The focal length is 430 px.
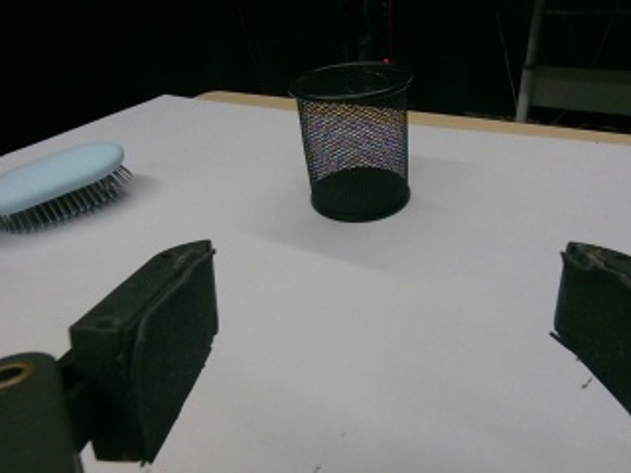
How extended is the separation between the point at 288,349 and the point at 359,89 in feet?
0.69

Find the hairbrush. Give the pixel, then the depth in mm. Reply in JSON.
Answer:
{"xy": [40, 186], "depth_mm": 363}

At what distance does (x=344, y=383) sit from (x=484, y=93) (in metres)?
1.82

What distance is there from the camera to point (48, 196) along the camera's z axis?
1.193ft

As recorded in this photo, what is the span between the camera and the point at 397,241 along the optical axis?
0.30 meters

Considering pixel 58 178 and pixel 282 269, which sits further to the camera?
pixel 58 178

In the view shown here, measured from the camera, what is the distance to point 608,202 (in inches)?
12.27

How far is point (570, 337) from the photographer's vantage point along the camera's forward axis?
8.9 centimetres

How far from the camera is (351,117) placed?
28.3 centimetres

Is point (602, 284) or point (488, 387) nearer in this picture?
point (602, 284)

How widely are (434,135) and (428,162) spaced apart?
6.8 cm

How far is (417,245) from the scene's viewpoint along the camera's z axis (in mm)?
298

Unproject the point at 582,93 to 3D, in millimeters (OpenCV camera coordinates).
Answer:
(938, -502, 1427)

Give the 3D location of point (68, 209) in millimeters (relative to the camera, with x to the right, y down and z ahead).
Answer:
(-218, -24, 395)

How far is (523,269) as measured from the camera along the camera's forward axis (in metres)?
0.26

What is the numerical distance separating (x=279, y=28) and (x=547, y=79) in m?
1.00

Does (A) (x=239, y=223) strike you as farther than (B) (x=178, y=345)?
Yes

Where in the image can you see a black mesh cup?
[355,138]

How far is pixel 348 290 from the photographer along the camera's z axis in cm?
26.9
